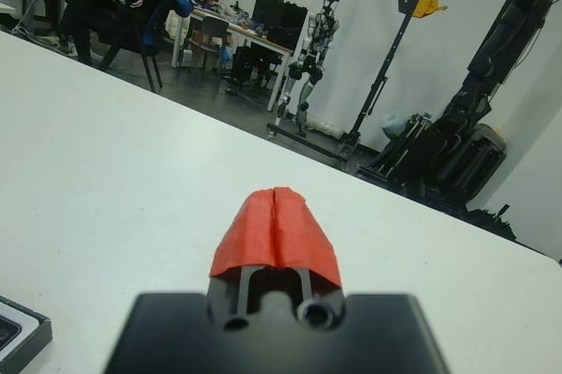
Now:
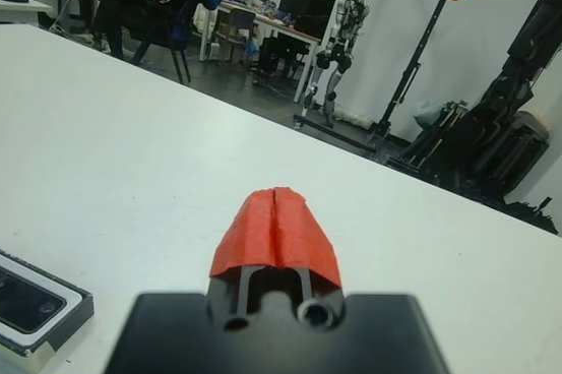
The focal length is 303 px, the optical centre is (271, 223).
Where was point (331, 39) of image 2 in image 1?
[303, 50]
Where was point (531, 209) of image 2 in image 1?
[490, 216]
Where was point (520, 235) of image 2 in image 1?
[482, 243]
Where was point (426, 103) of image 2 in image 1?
[393, 115]
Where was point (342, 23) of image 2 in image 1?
[314, 36]
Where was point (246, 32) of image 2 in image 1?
[219, 40]
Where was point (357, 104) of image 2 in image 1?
[328, 114]
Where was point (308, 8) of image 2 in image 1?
[280, 20]
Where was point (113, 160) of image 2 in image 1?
[77, 170]
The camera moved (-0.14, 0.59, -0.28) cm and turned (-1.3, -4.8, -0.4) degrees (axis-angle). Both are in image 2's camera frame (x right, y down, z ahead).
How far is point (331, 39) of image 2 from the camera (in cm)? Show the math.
Same point in image 1: (303, 50)
Lens distortion: small
Corrected for the turn = (303, 50) rotated by (1.3, 4.8, 0.4) degrees = (331, 39)
Parallax in x = 331 − 331 = 0 px, too small to triangulate
Depth ≈ 244.8 cm
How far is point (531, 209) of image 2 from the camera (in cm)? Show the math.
Same point in image 1: (490, 216)
Lens distortion: small
Corrected for the turn = (490, 216) rotated by (1.3, 4.8, 0.4) degrees = (532, 210)
Parallax in x = 532 − 531 = 1 px, too small to triangulate
Depth ≈ 213.7 cm
